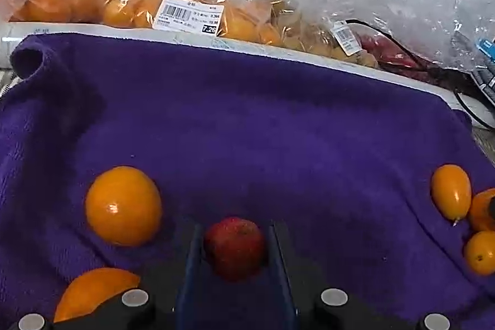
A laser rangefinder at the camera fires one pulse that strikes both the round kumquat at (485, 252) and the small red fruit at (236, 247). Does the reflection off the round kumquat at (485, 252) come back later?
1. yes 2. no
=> 1
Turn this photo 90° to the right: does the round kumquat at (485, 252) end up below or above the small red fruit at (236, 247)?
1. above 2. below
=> 2
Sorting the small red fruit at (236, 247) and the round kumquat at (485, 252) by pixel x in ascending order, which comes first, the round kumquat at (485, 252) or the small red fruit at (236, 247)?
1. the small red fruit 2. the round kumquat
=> 1
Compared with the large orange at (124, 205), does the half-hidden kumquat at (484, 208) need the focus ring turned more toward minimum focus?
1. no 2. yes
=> 1
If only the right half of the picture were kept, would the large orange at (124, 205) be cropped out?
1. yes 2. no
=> 1
